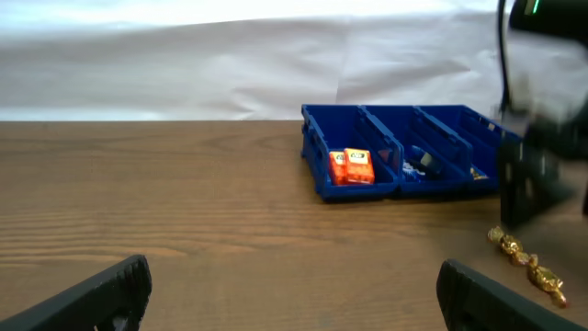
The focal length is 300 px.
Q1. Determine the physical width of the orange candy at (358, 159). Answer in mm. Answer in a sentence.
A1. Measured across, the orange candy at (358, 159) comes to 35 mm.

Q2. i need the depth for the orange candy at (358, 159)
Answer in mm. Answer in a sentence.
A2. Measured from the camera, the orange candy at (358, 159) is 403 mm away.

